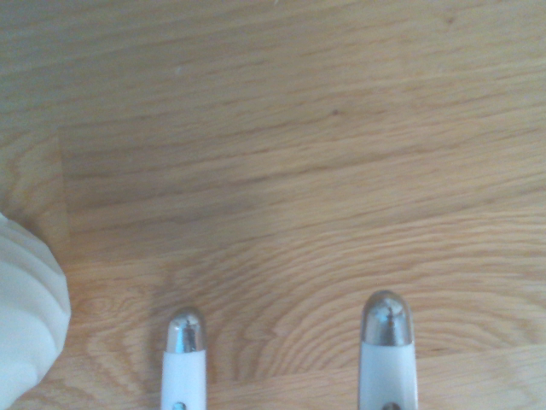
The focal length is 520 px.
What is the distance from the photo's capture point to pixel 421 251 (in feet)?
0.629

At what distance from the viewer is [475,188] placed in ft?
0.627

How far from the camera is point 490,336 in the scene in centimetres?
19.3

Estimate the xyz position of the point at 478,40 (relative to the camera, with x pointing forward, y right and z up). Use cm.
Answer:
(18.9, 7.4, 5.8)

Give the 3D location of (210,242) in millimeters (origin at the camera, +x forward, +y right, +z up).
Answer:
(191, -24, -16)

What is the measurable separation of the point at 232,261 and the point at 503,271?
3.94 inches

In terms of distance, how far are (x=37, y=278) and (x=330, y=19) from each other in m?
0.134

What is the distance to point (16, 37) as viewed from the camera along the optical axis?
190 mm

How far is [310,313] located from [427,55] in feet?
0.340

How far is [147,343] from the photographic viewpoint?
192 millimetres

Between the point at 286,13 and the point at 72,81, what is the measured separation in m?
0.081

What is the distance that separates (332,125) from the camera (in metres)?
0.190

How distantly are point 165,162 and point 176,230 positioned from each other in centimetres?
2.5

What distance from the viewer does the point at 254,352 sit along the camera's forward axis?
0.193 m

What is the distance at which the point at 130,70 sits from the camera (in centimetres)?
19.0

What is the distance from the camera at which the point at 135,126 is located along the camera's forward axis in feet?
0.623

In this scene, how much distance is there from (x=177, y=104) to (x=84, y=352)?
0.097 m

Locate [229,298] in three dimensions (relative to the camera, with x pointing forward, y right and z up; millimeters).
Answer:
(192, -16, -36)
